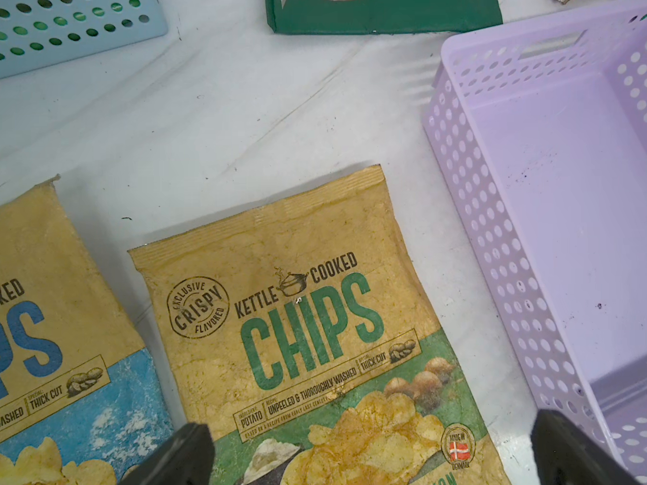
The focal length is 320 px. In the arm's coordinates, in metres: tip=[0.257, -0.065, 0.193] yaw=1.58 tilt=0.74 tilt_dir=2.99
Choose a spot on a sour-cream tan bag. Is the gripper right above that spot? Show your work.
Sour-cream tan bag: at (325, 340)
Spot straight below the gripper: (318, 374)
Gap right in the picture ~ 0.005 m
Gap up in the picture ~ 0.025 m
Picture right, in the arm's axes = (cos(yaw), sin(yaw)) = (cos(1.58), sin(1.58)) = (-0.009, 1.000)
Picture up, in the arm's axes = (-sin(yaw), cos(yaw)) = (-1.000, -0.009)
Move = gap right * picture right + gap up * picture up = 0.005 * (-0.009, 1.000) + 0.025 * (-1.000, -0.009) = (-0.025, 0.005) m
Target = tip + move = (0.257, -0.065) + (-0.025, 0.005) = (0.232, -0.060) m
Length of the move = sqrt((-0.025)**2 + 0.005**2) = 0.025 m
Lined up (within 0.02 m)? 0.025 >= 0.02, so no
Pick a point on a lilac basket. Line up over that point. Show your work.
Lilac basket: at (501, 221)
Spot straight below the gripper: (318, 374)
Gap right in the picture ~ 0.131 m
Gap up in the picture ~ 0.107 m
Picture right, in the arm's axes = (cos(yaw), sin(yaw)) = (cos(1.58), sin(1.58)) = (-0.009, 1.000)
Picture up, in the arm's axes = (-sin(yaw), cos(yaw)) = (-1.000, -0.009)
Move = gap right * picture right + gap up * picture up = 0.131 * (-0.009, 1.000) + 0.107 * (-1.000, -0.009) = (-0.108, 0.130) m
Target = tip + move = (0.257, -0.065) + (-0.108, 0.130) = (0.149, 0.065) m
Length of the move = sqrt((-0.108)**2 + 0.130**2) = 0.169 m
Lined up already (within 0.02 m)? 0.169 >= 0.02, so no
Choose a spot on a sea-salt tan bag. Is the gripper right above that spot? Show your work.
Sea-salt tan bag: at (1, 320)
Spot straight below the gripper: (318, 374)
Gap right in the picture ~ -0.229 m
Gap up in the picture ~ 0.038 m
Picture right, in the arm's axes = (cos(yaw), sin(yaw)) = (cos(1.58), sin(1.58)) = (-0.009, 1.000)
Picture up, in the arm's axes = (-sin(yaw), cos(yaw)) = (-1.000, -0.009)
Move = gap right * picture right + gap up * picture up = -0.229 * (-0.009, 1.000) + 0.038 * (-1.000, -0.009) = (-0.036, -0.229) m
Target = tip + move = (0.257, -0.065) + (-0.036, -0.229) = (0.221, -0.294) m
Length of the move = sqrt((-0.036)**2 + (-0.229)**2) = 0.232 m
Lined up (within 0.02 m)? 0.232 >= 0.02, so no
